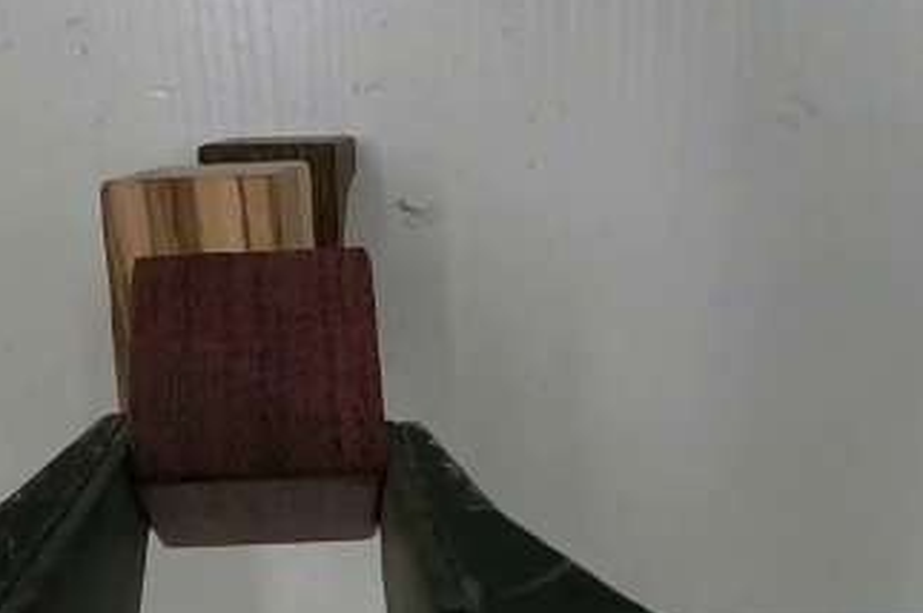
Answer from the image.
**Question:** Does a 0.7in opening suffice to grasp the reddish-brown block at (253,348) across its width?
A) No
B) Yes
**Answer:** A)

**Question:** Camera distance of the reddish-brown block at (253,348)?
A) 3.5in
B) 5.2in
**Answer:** B)

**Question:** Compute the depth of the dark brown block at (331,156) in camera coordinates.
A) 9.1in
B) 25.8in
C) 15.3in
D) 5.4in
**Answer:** A)

